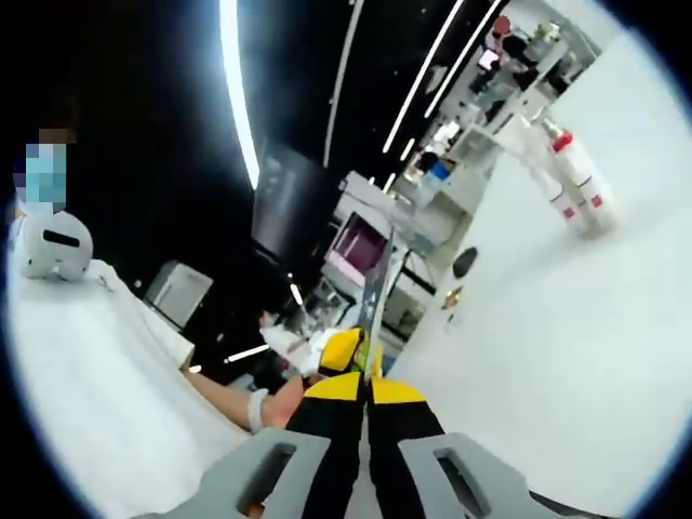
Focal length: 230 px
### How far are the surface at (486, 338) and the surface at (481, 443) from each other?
~0.18 m.

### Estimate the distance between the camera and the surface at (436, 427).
~0.06 m.

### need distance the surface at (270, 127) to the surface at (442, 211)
~2.85 m.

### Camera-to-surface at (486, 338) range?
~0.31 m.

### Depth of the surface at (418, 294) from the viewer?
~2.13 m.

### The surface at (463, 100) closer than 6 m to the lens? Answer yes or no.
Yes.

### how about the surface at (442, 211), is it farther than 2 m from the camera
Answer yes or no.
Yes.

